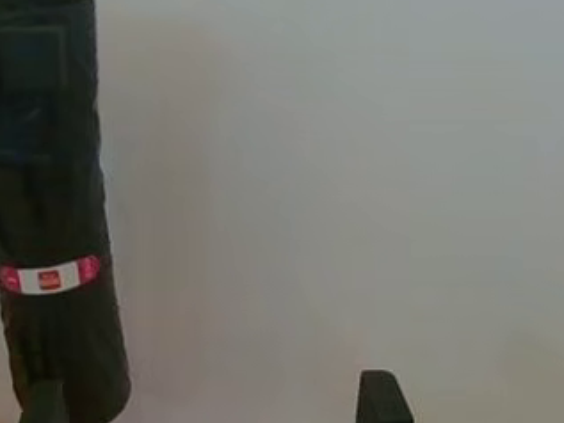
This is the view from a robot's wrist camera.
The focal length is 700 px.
The garbage bag near [47, 244] is how far from the camera? Tell me briefly. From where the picture was taken, the garbage bag near [47, 244] is about 22.9 cm away.
How far does the camera sit from point [95, 319]? Tell me briefly. The estimated depth of point [95, 319] from the camera is 25.0 cm.
Which object lies further away from the lens, point [541, 255] or point [132, 230]? Tell me briefly. Looking at point [541, 255] and point [132, 230], the one further back is point [132, 230].
i need the depth for point [372, 139]
Tell me briefly. The distance from the camera to point [372, 139] is 27.9 cm.
What is the depth value of point [497, 407]? Tell me briefly. Along the camera's viewing axis, point [497, 407] is 28.0 cm out.
What's the camera's distance to point [253, 413]? Tell me briefly. Point [253, 413] sits 33.3 cm from the camera.
